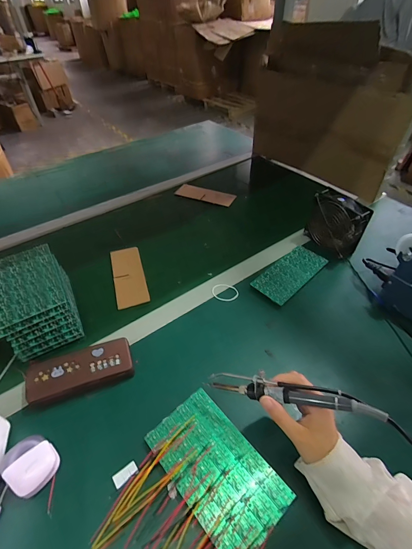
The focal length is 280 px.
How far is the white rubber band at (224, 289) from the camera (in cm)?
58.2
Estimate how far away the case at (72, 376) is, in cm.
44.6
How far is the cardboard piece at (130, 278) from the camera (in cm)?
63.6
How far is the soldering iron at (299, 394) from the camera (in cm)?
33.3
